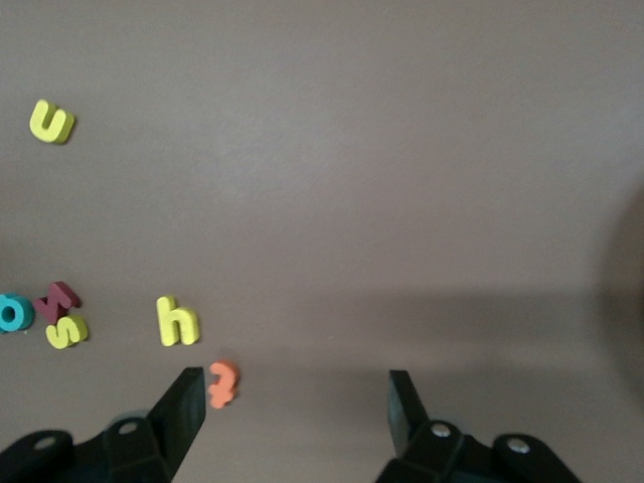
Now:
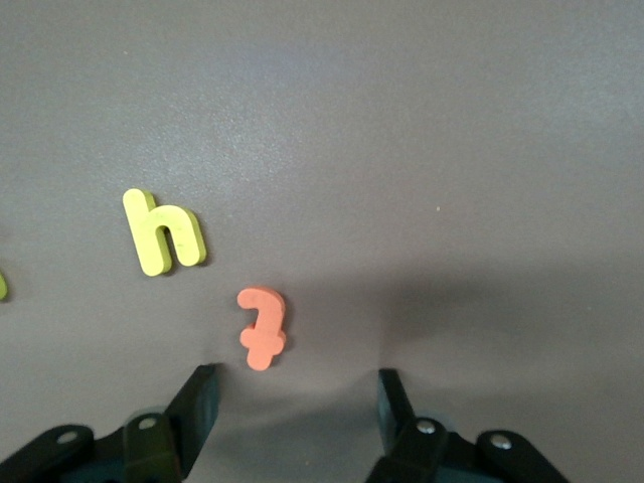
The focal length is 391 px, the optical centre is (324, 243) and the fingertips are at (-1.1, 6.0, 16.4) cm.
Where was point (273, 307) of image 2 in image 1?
[229, 375]
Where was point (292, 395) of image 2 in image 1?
[234, 424]
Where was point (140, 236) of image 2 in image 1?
[163, 324]
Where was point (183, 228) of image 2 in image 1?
[187, 323]
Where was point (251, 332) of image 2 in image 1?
[215, 387]
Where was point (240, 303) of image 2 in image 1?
[211, 371]
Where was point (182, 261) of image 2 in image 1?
[184, 341]
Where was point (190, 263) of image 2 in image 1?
[188, 343]
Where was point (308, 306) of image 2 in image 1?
[251, 375]
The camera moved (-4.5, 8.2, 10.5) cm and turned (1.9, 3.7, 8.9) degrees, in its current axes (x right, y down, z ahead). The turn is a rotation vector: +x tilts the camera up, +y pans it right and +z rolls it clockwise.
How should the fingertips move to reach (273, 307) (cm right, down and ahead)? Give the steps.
Match in image 1: (229, 375)
Lens distortion: small
Without the rotation = (229, 375) rotated by (-1.9, -3.7, -8.9) degrees = (224, 407)
Parallax in y = 407 − 307 = 100 px
Pixels from centre = 407 − 243 = 164 px
Depth = (focal length × move down − pixels from centre × move ahead) / parallax = (391 × 8.2 − 164 × 10.5) / 100 = (3206.2 − 1722) / 100 = 1484.2 / 100 = 14.8 cm
Right of the camera = (x − centre x) × depth / focal length = (273 − 324) × 14.8 / 391 = -1.9 cm
Down from the camera = (y − centre y) × depth / focal length = (307 − 243) × 14.8 / 391 = 2.4 cm
Offset = (right, down, depth) − fingertips = (-1.9, 2.4, 14.8) − (-1.1, 6.0, 16.4) = (-0.8, -3.6, -1.6) cm
Would the fingertips close on that exact spot? no
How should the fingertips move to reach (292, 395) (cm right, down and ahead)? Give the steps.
Match in image 1: (234, 424)
Lens distortion: small
Without the rotation = (234, 424) rotated by (-1.9, -3.7, -8.9) degrees = (237, 457)
Parallax in y = 457 − 395 = 62 px
Pixels from centre = 457 − 243 = 214 px
Depth = (focal length × move down − pixels from centre × move ahead) / parallax = (391 × 8.2 − 214 × 10.5) / 62 = (3206.2 − 2247) / 62 = 959.2 / 62 = 15.5 cm
Right of the camera = (x − centre x) × depth / focal length = (292 − 324) × 15.5 / 391 = -1.3 cm
Down from the camera = (y − centre y) × depth / focal length = (395 − 243) × 15.5 / 391 = 6.0 cm
Offset = (right, down, depth) − fingertips = (-1.3, 6.0, 15.5) − (-1.1, 6.0, 16.4) = (-0.2, 0.0, -0.9) cm
Would the fingertips close on that exact spot? yes
